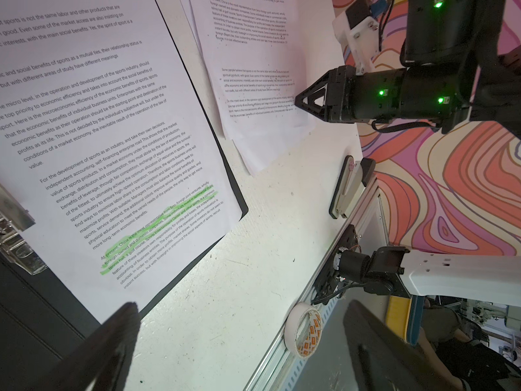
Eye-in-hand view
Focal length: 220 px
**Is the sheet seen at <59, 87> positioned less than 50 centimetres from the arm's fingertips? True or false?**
True.

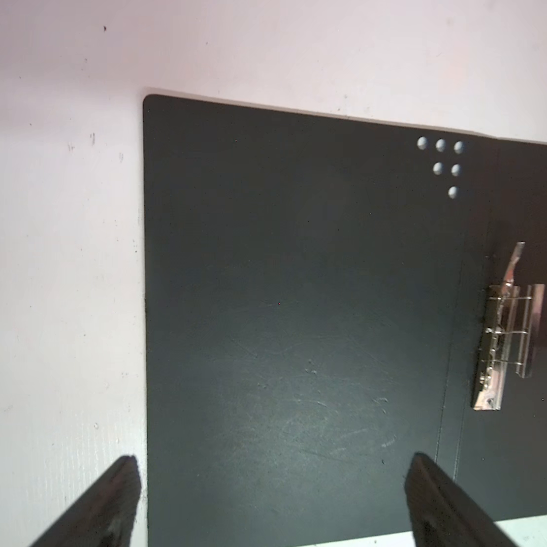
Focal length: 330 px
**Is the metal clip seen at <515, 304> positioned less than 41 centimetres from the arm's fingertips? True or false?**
True.

